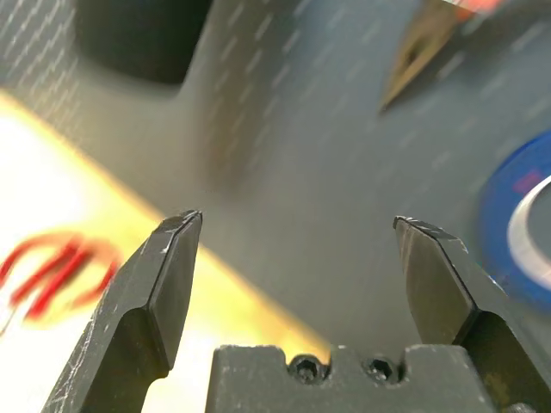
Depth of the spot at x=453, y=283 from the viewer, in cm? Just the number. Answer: 8.7
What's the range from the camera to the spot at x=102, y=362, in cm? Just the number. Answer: 6.6
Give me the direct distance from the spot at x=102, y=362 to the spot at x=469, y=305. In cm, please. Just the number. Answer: 8.1
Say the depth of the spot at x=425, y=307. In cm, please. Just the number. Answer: 10.0
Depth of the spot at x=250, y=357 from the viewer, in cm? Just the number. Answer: 6.0
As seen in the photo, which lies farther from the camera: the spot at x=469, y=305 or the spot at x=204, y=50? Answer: spot at x=204, y=50
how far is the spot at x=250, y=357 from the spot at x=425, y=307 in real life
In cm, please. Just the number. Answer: 6.4
